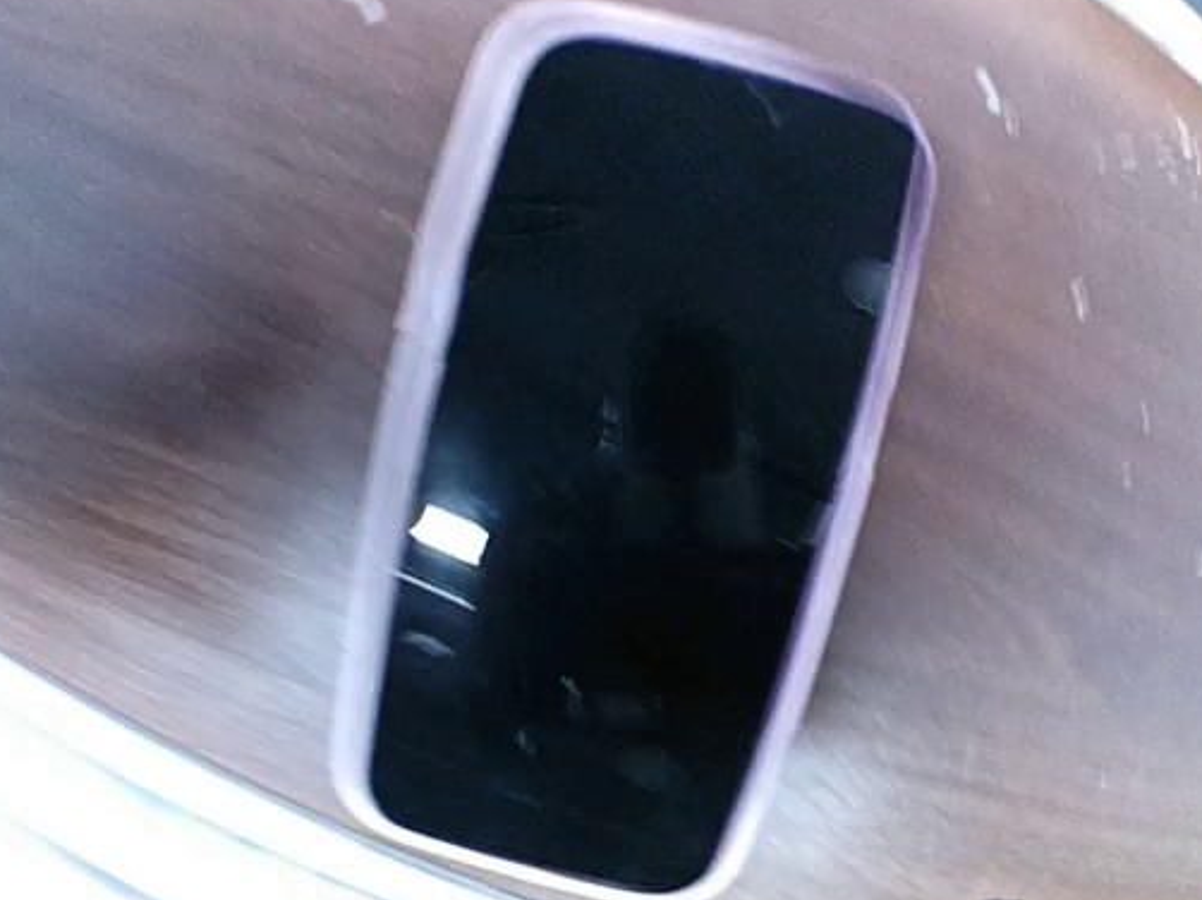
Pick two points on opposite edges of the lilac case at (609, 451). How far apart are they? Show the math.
Actual size ≈ 8.6 cm
Opposite edges: (384, 397), (862, 512)
Apparent size = √((862 − 384)² + (512 − 397)²) = 492 px
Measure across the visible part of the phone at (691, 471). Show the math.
Actual size ≈ 8.6 cm
Opposite edges: (385, 395), (861, 514)
Apparent size = √((861 − 385)² + (514 − 395)²) = 491 px
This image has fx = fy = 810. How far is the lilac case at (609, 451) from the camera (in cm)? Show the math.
Depth = focal length × actual size ÷ apparent size = 810 × 8.6 ÷ 492 = 14.2 cm
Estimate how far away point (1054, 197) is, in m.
0.137
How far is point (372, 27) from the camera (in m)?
0.130
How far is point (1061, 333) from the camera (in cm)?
14.1
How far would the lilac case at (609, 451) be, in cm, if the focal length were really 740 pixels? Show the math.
Depth = focal length × actual size ÷ apparent size = 740 × 8.6 ÷ 492 = 12.9 cm
